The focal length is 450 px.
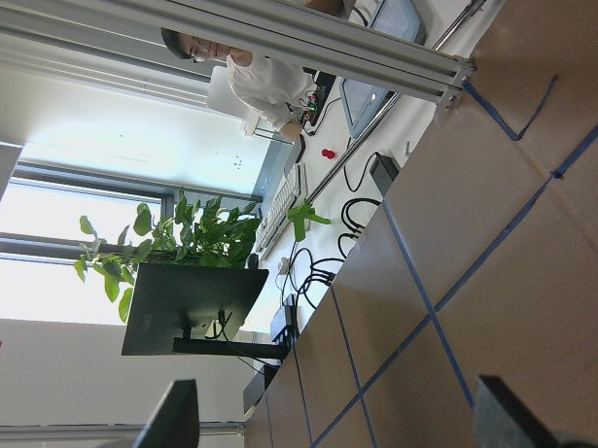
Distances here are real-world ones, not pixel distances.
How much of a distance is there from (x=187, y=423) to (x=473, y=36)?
77.3 cm

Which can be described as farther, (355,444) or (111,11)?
(355,444)

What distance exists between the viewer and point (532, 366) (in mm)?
473

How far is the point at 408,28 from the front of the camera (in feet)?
2.843

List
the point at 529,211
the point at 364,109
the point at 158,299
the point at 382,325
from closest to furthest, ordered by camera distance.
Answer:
the point at 529,211 → the point at 382,325 → the point at 364,109 → the point at 158,299

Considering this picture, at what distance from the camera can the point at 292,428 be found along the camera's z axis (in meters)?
1.042

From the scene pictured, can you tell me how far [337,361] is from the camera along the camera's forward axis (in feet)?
2.863

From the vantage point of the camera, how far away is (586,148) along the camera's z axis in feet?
1.465

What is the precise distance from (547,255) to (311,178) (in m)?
0.892

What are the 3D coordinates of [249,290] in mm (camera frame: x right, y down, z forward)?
(-130, 174, 1186)

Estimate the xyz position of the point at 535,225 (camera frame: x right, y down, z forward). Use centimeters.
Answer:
(25.7, 0.2, 49.1)

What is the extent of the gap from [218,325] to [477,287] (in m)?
0.917

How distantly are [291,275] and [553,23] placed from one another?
99.3 cm

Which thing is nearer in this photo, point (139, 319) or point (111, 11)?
point (111, 11)

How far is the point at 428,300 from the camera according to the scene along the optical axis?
644 mm

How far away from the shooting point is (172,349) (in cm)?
131.5

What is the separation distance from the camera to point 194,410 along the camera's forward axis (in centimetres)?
14.2

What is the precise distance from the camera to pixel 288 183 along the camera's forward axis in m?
1.449

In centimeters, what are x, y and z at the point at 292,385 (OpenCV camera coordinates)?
(-1.6, 38.3, 107.2)

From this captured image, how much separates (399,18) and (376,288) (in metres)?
0.544

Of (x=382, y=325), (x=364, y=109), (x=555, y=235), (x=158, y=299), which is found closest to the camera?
(x=555, y=235)

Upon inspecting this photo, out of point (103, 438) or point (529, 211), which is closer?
point (529, 211)

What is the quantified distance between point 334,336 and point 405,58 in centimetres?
54.8
